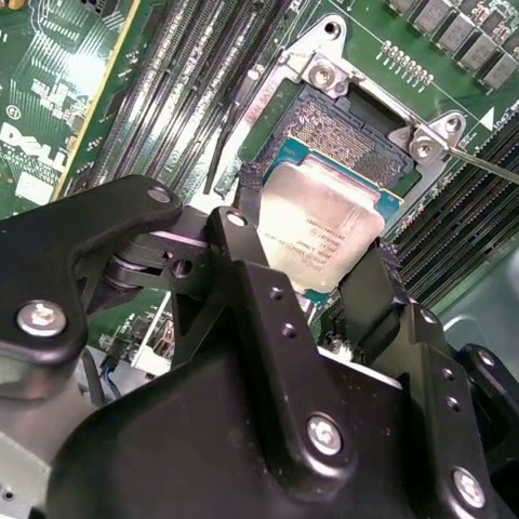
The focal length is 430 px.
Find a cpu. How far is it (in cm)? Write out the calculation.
Pixel: (327, 222)
Edge pixels: (263, 183), (363, 254)
Size in pixels = √((363 − 263)² + (254 − 183)²) = 123 px
Physical size ≈ 4.3 cm
Depth = focal length × physical size ÷ size in pixels = 430 × 4.3 ÷ 123 = 15.0 cm
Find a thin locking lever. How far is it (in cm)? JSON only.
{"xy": [516, 178], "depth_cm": 12.4}
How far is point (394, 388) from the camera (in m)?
0.091
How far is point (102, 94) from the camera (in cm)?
12.4
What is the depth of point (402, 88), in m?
0.151
